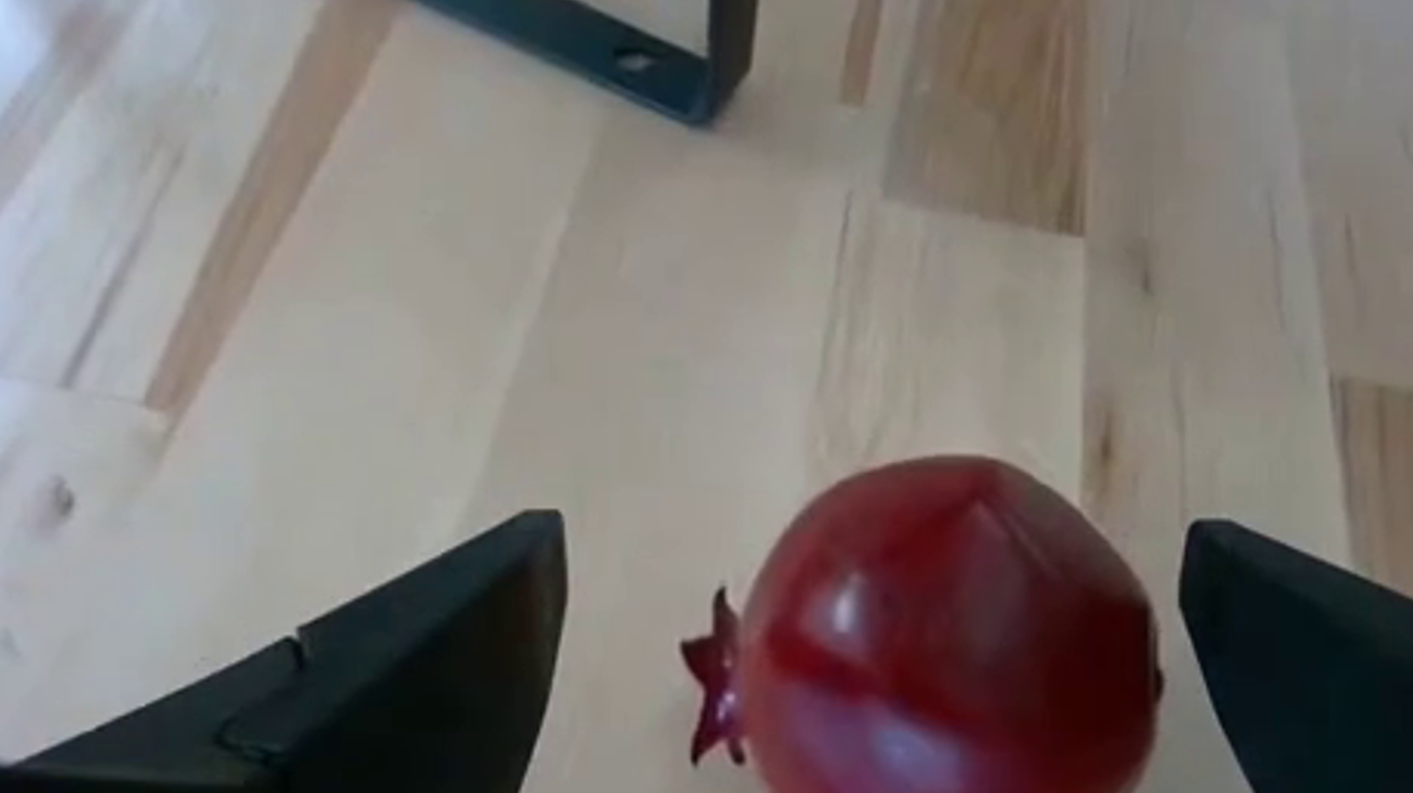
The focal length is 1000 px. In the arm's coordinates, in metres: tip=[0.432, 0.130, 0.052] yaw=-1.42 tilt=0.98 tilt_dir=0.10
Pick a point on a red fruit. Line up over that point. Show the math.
Red fruit: pixel (933, 680)
Spot straight below the gripper: (885, 580)
Offset right in the picture ≈ 0.003 m
Offset up in the picture ≈ -0.014 m
Picture right, in the arm's axes = (cos(yaw), sin(yaw)) = (cos(-1.42), sin(-1.42)) = (0.150, -0.989)
Picture up, in the arm's axes = (-sin(yaw), cos(yaw)) = (0.989, 0.150)
Move = offset right × picture right + offset up × picture up = 0.003 × (0.150, -0.989) + (-0.014) × (0.989, 0.150) = (-0.013, -0.005) m
Target = tip + move = (0.432, 0.130) + (-0.013, -0.005) = (0.419, 0.125) m
Distance to move = √((-0.013)² + (-0.005)²) = 0.014 m
Lined up to begin with (within 0.02 m)? 0.014 < 0.02, so yes
